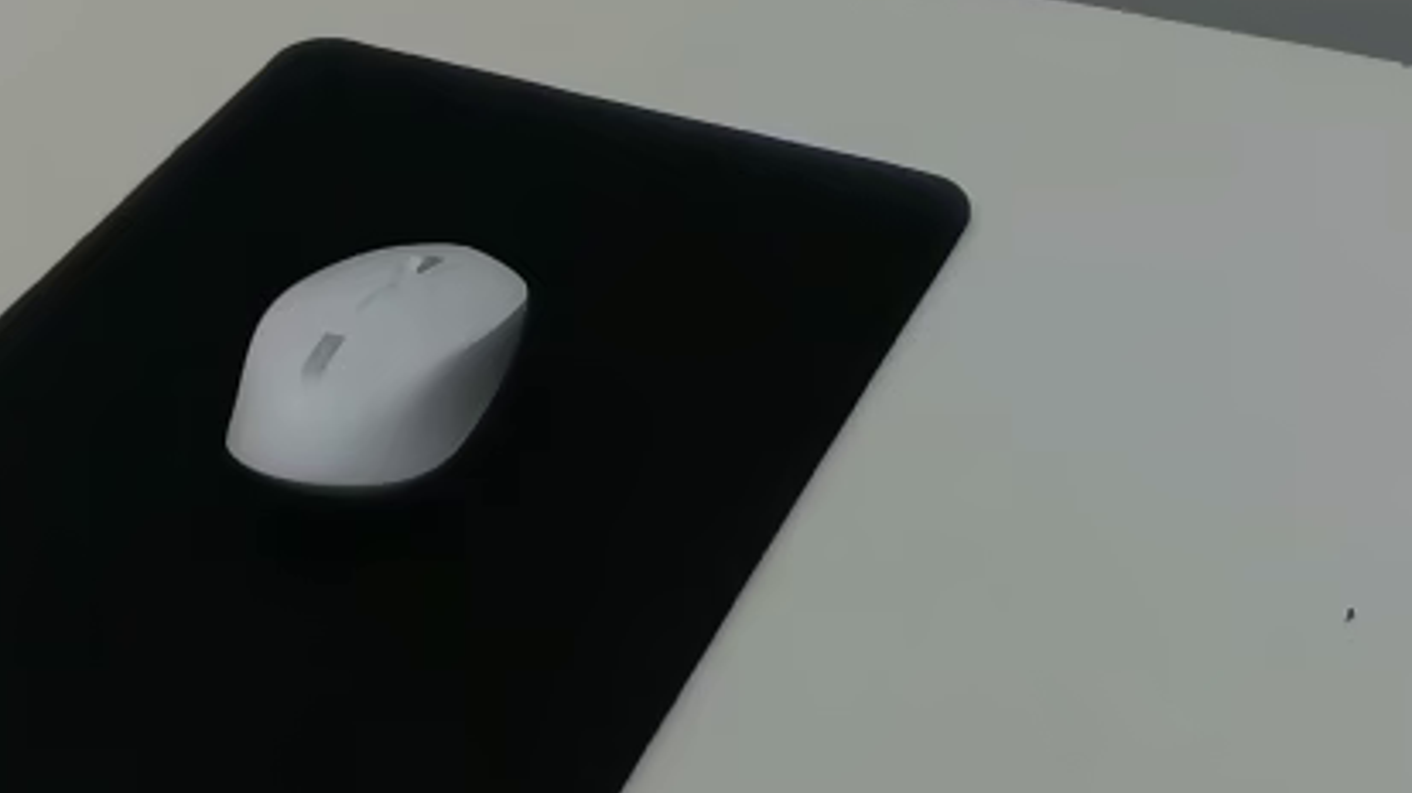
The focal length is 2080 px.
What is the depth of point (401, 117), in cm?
64.1
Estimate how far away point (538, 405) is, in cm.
55.8
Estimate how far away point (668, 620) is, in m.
0.507
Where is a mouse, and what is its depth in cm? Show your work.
Location: (377, 364)
Endpoints: (254, 334), (493, 393)
Size in the image = √((493 − 254)² + (393 − 334)²) = 246 px
True size ≈ 6.2 cm
Distance from the camera = focal length × true size ÷ size in the image = 2080 × 6.2 ÷ 246 = 52.4 cm
